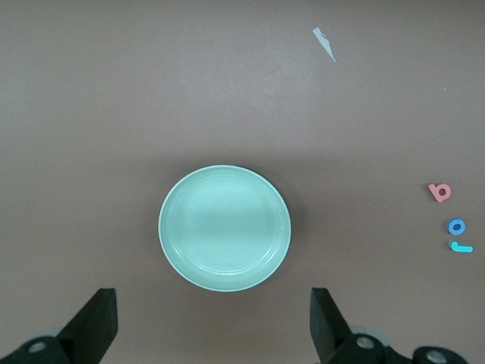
Q1. At a 10 centimeters opening, is the green plate at (224, 217) narrow enough for the gripper fingers? Yes or no?
A1. no

Q2. As seen in the frame, should the paper scrap be carried up or down to reach the green plate at (224, 217)?
A2. down

Q3. one word, left or right: which side of the paper scrap is the green plate at (224, 217) on in the picture?
A3. left

